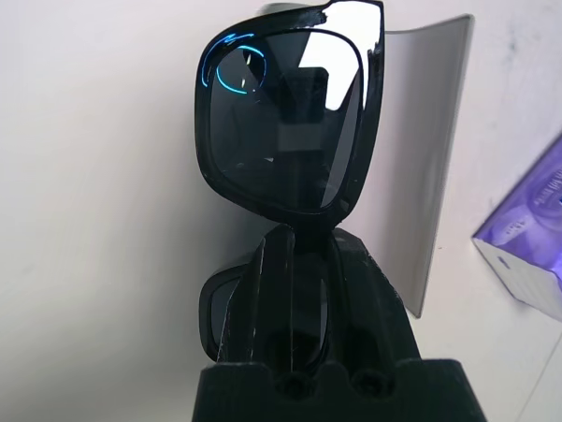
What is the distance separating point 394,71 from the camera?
0.656ft

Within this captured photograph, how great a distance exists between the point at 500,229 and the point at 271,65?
235 mm

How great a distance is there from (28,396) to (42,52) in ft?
0.54

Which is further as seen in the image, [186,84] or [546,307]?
[546,307]

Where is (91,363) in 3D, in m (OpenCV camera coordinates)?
(-0.100, 0.080, 0.189)

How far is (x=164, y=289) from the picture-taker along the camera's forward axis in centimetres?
19.4

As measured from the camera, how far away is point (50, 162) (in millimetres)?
155

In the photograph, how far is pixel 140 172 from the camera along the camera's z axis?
0.17 meters

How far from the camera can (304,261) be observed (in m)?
0.12

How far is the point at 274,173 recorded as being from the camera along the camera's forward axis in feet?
0.36

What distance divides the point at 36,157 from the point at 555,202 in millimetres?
306

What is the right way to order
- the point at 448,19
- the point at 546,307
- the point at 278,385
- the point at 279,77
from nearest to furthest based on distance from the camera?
1. the point at 278,385
2. the point at 279,77
3. the point at 448,19
4. the point at 546,307

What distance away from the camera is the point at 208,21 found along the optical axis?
0.540 ft

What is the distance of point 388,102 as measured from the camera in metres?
0.20

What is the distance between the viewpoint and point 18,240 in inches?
6.25

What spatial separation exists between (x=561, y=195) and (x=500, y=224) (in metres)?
0.04

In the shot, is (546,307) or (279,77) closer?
(279,77)

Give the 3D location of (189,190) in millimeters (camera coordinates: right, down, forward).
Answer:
(-46, -10, 184)

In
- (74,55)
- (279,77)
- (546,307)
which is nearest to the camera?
(279,77)

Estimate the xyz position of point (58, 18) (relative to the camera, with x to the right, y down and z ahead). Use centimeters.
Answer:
(-8.9, -7.7, 14.2)

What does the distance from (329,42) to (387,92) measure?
4.61 inches

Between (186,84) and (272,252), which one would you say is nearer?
(272,252)

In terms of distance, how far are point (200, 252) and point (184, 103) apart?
7.7 cm
